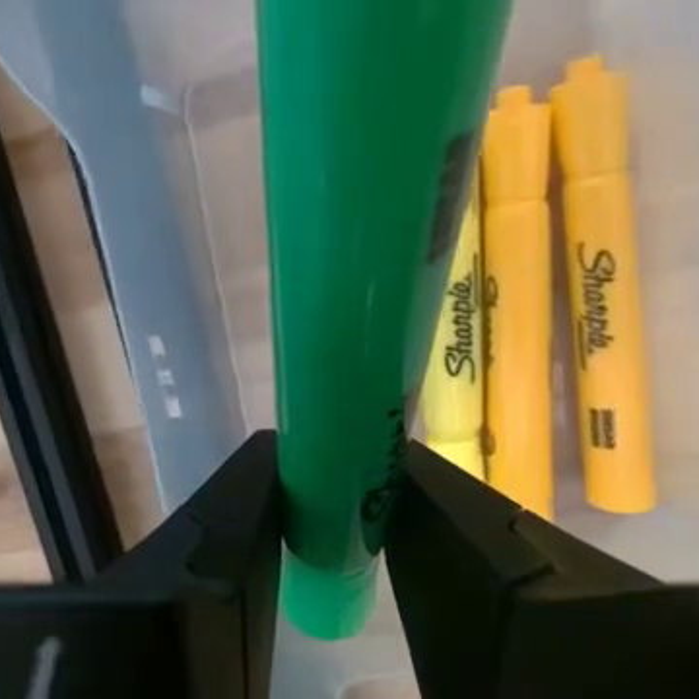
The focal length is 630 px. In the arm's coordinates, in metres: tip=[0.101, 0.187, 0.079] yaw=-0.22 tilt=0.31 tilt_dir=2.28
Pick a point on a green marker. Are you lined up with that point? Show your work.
Green marker: pixel (377, 66)
Where the gripper would land: (335, 464)
Error right in the picture ≈ 0.012 m
Error up in the picture ≈ 0.050 m
Picture right, in the arm's axes = (cos(yaw), sin(yaw)) = (cos(-0.22), sin(-0.22)) = (0.976, -0.218)
Picture up, in the arm's axes = (-sin(yaw), cos(yaw)) = (0.218, 0.976)
Move = error right × picture right + error up × picture up = 0.012 × (0.976, -0.218) + 0.050 × (0.218, 0.976) = (0.023, 0.046) m
New position = tip + move = (0.101, 0.187) + (0.023, 0.046) = (0.124, 0.233) m
Length of the move = √(0.023² + 0.046²) = 0.051 m
Lined up (within 0.02 m)? 0.051 ≥ 0.02, so no
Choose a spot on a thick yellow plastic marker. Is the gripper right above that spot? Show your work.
Thick yellow plastic marker: pixel (455, 366)
Where the gripper would land: (335, 464)
Error right in the picture ≈ 0.021 m
Error up in the picture ≈ 0.005 m
Picture right, in the arm's axes = (cos(yaw), sin(yaw)) = (cos(-0.22), sin(-0.22)) = (0.976, -0.218)
Picture up, in the arm's axes = (-sin(yaw), cos(yaw)) = (0.218, 0.976)
Move = error right × picture right + error up × picture up = 0.021 × (0.976, -0.218) + 0.005 × (0.218, 0.976) = (0.022, 0.000) m
New position = tip + move = (0.101, 0.187) + (0.022, 0.000) = (0.123, 0.187) m
Length of the move = √(0.022² + 0.000²) = 0.022 m
Lined up (within 0.02 m)? 0.022 ≥ 0.02, so no
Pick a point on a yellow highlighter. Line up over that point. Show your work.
Yellow highlighter: pixel (589, 98)
Where the gripper would land: (335, 464)
Error right in the picture ≈ 0.051 m
Error up in the picture ≈ 0.073 m
Picture right, in the arm's axes = (cos(yaw), sin(yaw)) = (cos(-0.22), sin(-0.22)) = (0.976, -0.218)
Picture up, in the arm's axes = (-sin(yaw), cos(yaw)) = (0.218, 0.976)
Move = error right × picture right + error up × picture up = 0.051 × (0.976, -0.218) + 0.073 × (0.218, 0.976) = (0.066, 0.060) m
New position = tip + move = (0.101, 0.187) + (0.066, 0.060) = (0.167, 0.247) m
Length of the move = √(0.066² + 0.060²) = 0.089 m
Lined up before the move (within 0.02 m)? 0.089 ≥ 0.02, so no
